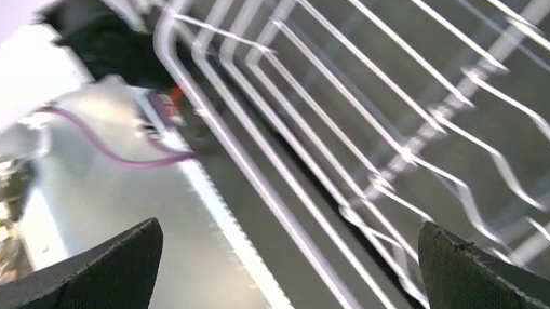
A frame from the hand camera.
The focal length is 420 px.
How far do the arm's fingertips sit from the dish rack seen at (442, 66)? -> Approximately 9.6 inches.
